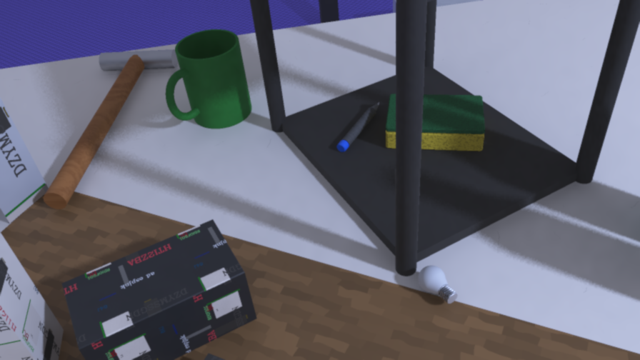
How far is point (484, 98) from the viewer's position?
0.723 meters

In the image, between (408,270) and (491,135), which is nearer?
(408,270)

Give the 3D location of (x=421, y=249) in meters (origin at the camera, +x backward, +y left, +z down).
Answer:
(-0.527, -0.093, 0.064)

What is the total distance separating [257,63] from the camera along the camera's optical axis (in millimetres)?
839

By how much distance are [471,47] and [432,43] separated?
0.339 feet

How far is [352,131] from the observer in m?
0.655

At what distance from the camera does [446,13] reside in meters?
0.908

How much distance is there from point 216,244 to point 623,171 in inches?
16.79

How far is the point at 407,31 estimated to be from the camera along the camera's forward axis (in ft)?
1.194

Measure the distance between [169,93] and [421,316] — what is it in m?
0.383

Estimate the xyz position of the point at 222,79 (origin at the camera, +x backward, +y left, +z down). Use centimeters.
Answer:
(-68.1, 11.6, -11.9)

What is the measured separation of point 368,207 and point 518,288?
16.0 cm

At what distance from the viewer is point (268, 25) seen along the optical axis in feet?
2.021

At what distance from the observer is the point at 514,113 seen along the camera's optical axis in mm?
694

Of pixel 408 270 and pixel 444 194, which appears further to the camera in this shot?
pixel 444 194

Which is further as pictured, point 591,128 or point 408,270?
point 591,128

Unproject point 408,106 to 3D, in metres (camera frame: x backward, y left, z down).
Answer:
(-0.401, -0.062, -0.051)

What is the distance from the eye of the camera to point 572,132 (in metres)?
0.657

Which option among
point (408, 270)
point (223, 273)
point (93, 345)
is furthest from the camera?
point (408, 270)

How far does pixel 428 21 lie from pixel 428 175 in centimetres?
23.1

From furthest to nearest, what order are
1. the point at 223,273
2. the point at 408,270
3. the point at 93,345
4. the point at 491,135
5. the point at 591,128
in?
the point at 491,135 > the point at 591,128 > the point at 408,270 > the point at 223,273 > the point at 93,345

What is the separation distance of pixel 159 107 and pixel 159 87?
5.3 centimetres

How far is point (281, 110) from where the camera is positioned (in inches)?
27.04
